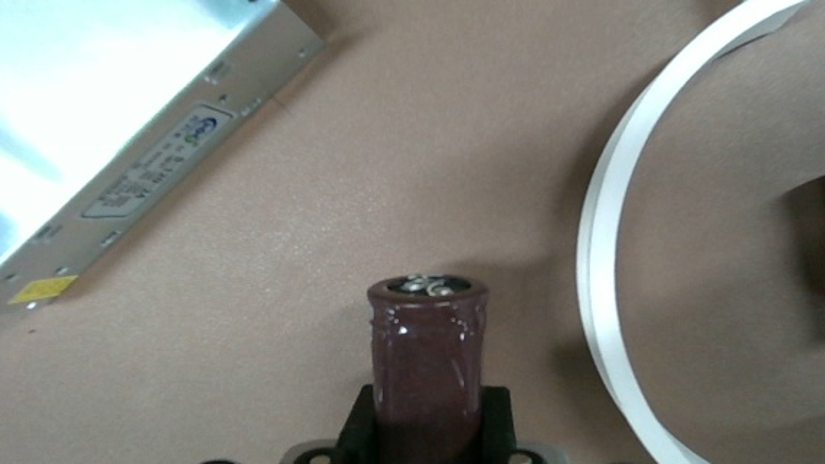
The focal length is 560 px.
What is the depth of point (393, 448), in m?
0.13
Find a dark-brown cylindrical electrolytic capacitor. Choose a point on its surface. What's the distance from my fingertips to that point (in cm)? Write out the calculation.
Where the fingertips would meet: pixel (433, 439), depth ≈ 16.4 cm
Dark-brown cylindrical electrolytic capacitor: pixel (429, 318), depth ≈ 12.8 cm
Ahead = object depth - fingertip depth = 12.8 - 16.4 = -3.6 cm
Right of the fingertips ≈ 0.2 cm
Down from the fingertips ≈ -4.1 cm
Total distance = √(ahead² + right² + down²) = √((-3.6)² + 0.2² + (-4.1)²) = 5.5 cm
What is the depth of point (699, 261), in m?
0.18
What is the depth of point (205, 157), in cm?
18.1
